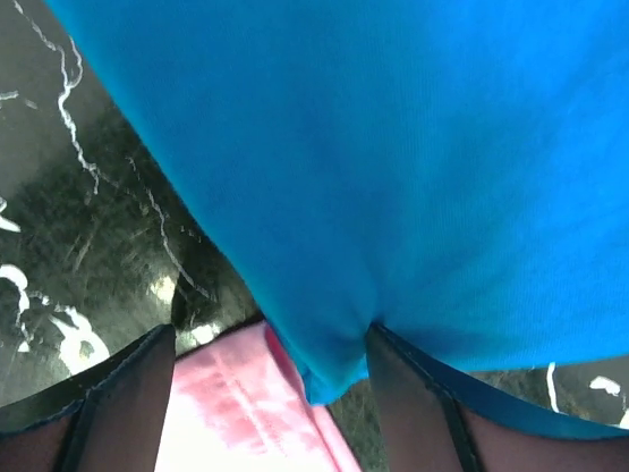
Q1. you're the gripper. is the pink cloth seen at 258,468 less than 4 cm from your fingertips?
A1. No.

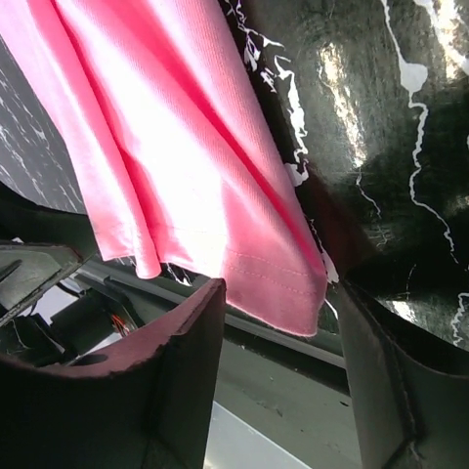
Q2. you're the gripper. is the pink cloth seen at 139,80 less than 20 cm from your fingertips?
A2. Yes.

